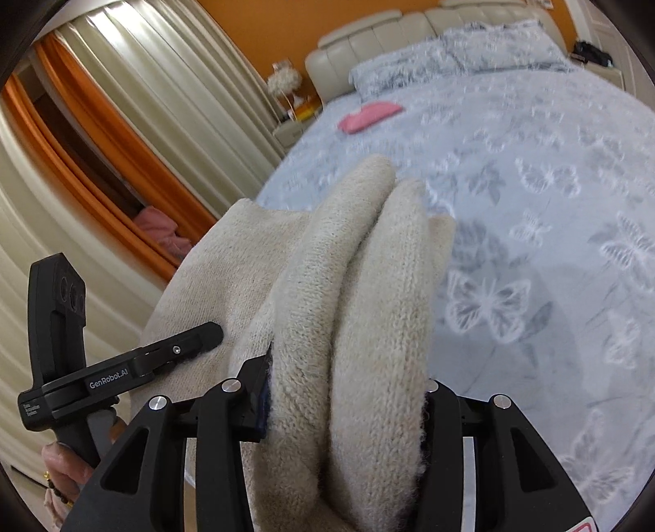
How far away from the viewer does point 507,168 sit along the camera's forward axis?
14.40 inches

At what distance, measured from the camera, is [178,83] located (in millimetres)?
1063

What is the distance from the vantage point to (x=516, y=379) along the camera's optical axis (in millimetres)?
194

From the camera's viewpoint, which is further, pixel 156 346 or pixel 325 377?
pixel 156 346

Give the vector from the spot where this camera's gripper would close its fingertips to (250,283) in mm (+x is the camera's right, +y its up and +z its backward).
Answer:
(-57, 30, -46)

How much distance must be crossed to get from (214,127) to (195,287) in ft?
5.47

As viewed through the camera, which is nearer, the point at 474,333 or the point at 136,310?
the point at 474,333

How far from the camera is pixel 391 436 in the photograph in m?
0.06

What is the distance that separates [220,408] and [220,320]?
0.11 m

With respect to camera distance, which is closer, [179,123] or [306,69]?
[179,123]

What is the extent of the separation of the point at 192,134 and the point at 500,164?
1578 mm

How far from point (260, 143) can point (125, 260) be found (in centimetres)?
129.6

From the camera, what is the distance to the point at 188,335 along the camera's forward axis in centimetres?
14.7

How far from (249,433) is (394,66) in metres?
1.54

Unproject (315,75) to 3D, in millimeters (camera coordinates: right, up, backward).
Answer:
(-95, 1401, -1377)

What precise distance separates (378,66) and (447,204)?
124.1cm

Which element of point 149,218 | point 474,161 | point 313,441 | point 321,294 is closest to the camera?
point 313,441

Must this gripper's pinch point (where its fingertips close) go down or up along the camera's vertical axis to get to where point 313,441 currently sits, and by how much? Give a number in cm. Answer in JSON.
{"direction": "down", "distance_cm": 1.9}

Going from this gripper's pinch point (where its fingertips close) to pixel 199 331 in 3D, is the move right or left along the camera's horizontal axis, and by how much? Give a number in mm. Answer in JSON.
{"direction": "left", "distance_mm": 90}

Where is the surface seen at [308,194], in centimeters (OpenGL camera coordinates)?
(-5.7, 22.0, -66.8)

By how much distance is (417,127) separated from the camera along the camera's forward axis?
2.086ft

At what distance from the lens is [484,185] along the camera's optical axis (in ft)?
1.22

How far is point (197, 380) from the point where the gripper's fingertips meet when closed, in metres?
0.10

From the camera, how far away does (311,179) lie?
2.360 ft

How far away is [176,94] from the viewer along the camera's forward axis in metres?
1.07

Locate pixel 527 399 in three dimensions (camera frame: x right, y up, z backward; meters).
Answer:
(0.201, -0.126, -0.174)

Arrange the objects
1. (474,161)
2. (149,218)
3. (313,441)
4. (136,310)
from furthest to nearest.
(149,218), (136,310), (474,161), (313,441)
